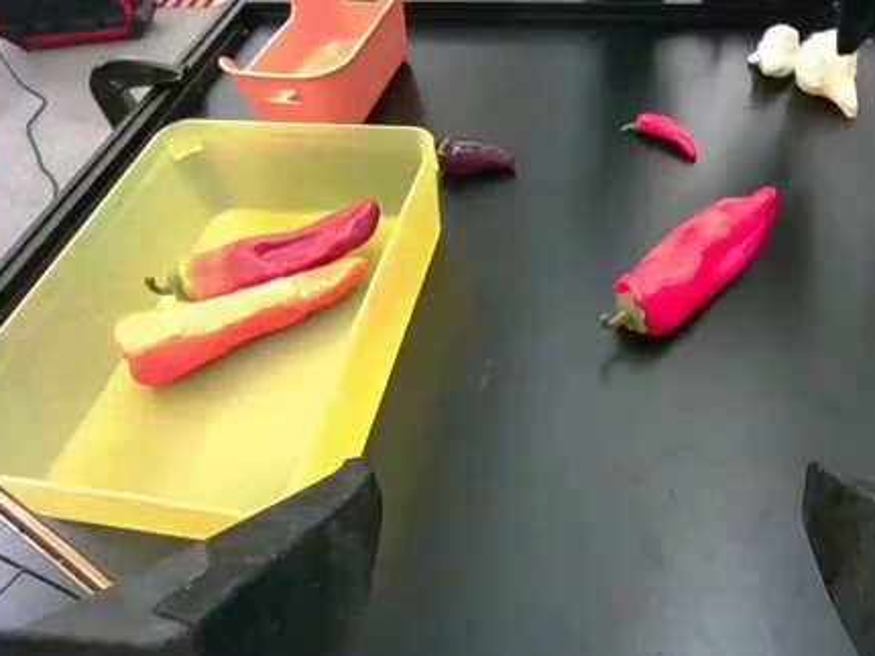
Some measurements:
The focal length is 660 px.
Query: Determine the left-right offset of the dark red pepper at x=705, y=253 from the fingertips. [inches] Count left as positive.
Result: -3.3
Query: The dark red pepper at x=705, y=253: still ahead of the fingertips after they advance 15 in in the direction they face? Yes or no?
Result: no
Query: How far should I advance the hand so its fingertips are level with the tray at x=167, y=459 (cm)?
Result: 21.9
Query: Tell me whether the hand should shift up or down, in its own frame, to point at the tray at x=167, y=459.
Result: down
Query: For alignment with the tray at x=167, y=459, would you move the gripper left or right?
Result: left
